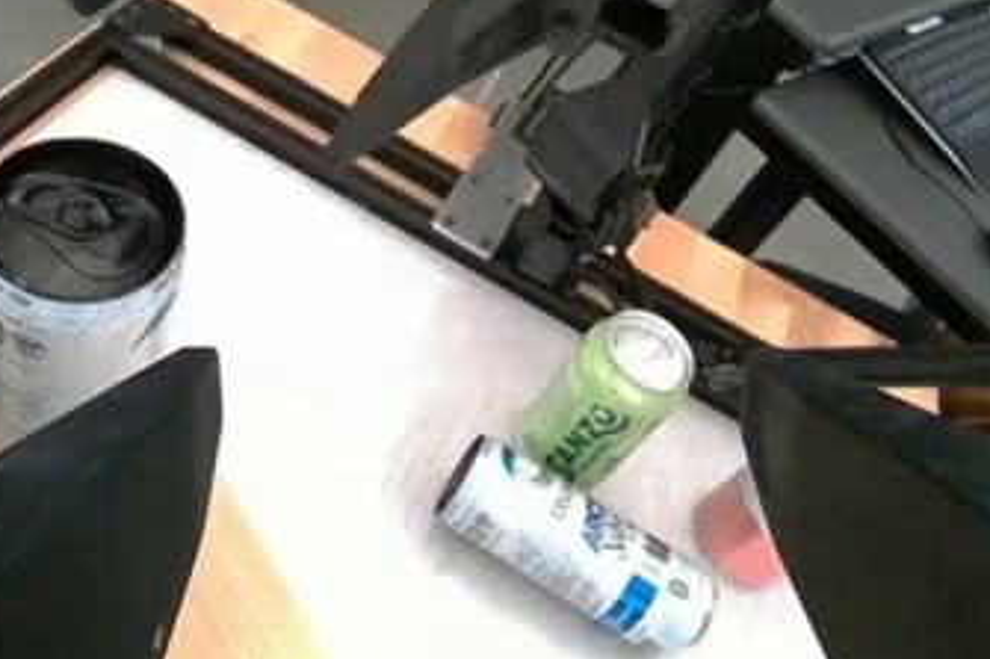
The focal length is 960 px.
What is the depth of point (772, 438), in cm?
9.9
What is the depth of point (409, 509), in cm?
57.0
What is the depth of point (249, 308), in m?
0.630
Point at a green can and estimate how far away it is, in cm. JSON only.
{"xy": [622, 382], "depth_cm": 52.7}
